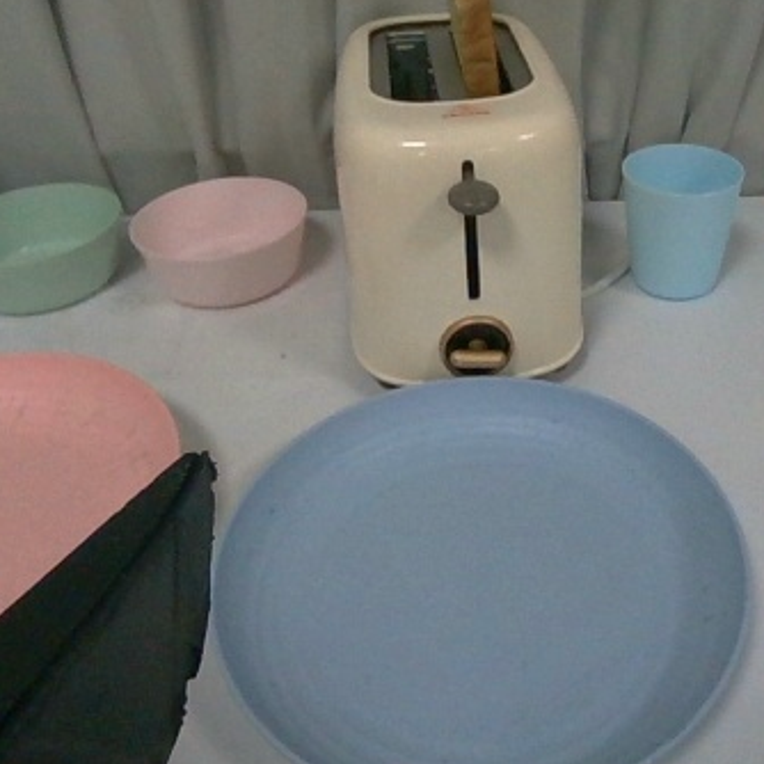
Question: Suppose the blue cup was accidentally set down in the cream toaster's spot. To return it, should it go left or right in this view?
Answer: Right.

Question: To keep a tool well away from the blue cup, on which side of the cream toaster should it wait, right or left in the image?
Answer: Left.

